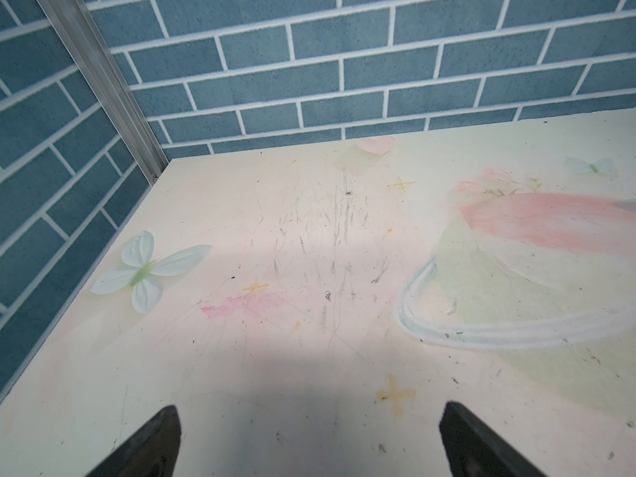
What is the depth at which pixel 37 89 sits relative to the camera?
303 millimetres

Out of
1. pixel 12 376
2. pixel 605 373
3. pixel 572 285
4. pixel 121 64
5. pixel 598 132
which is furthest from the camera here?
pixel 121 64

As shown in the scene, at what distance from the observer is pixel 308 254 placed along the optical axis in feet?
0.843

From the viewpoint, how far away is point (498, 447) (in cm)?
6.8

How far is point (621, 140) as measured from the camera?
1.072 feet

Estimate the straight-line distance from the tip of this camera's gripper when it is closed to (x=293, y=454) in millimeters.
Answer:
85

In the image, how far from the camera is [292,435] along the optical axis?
0.509ft

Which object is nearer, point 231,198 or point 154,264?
point 154,264

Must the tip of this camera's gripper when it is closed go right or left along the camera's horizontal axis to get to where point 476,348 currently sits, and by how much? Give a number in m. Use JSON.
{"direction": "right", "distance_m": 0.111}

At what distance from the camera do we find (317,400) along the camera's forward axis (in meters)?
0.167

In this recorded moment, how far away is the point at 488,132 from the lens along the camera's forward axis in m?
0.370

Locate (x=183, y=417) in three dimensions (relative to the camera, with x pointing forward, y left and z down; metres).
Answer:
(0.168, 0.090, 0.112)

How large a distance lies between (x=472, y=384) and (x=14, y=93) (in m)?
0.488

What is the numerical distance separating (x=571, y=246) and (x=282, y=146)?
1.218 ft

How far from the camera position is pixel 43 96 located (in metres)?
0.308

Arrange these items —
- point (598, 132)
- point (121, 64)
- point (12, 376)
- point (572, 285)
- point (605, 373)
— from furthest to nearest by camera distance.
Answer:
point (121, 64) > point (598, 132) > point (12, 376) > point (572, 285) > point (605, 373)

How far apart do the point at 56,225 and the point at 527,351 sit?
18.43 inches

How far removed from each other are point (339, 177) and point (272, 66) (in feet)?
0.563

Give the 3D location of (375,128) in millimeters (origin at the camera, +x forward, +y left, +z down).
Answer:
(423, -86, -155)

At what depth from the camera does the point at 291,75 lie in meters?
0.380

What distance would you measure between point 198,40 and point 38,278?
1.055 ft

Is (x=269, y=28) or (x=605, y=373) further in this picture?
(x=269, y=28)

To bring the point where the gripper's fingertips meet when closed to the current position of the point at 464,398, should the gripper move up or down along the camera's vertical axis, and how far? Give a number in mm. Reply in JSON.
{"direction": "down", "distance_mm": 34}

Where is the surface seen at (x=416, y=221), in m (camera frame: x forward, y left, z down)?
(0.272, -0.097, -0.014)

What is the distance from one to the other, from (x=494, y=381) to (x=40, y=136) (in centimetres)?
48.2

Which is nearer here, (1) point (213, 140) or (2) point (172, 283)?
(2) point (172, 283)

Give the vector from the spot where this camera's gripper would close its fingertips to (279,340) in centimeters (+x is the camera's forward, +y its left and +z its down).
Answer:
(10.9, 2.6, 1.5)
